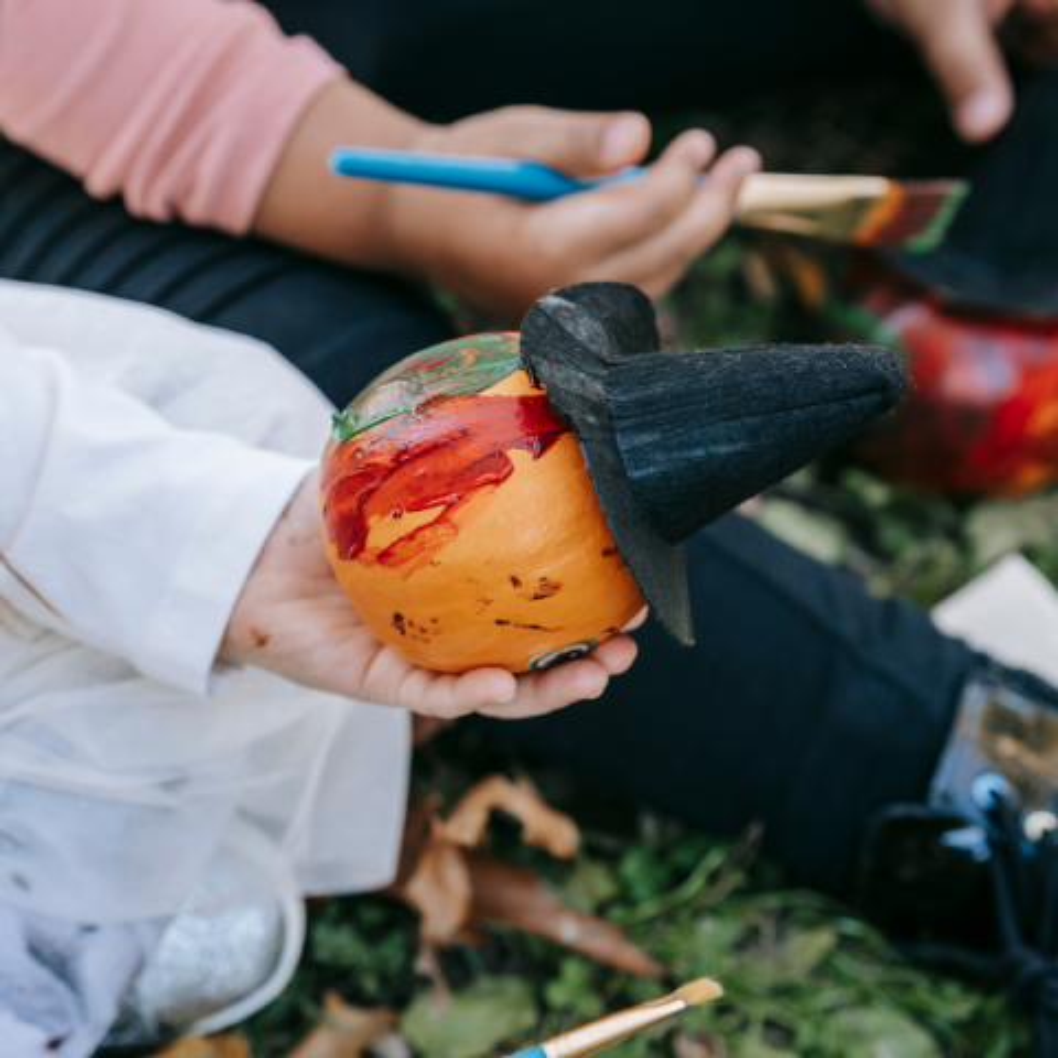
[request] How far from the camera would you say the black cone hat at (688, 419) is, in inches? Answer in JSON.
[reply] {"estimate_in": 11.7}
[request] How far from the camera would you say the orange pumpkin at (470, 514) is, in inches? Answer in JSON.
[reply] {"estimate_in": 12.1}
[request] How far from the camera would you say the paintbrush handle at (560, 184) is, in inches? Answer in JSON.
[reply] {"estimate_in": 17.4}
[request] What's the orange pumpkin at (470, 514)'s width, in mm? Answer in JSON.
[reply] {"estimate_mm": 78}
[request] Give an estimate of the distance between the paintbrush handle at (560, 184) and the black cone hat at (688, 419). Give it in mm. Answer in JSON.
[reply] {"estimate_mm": 173}
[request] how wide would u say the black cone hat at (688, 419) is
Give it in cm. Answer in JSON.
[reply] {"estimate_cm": 7.7}
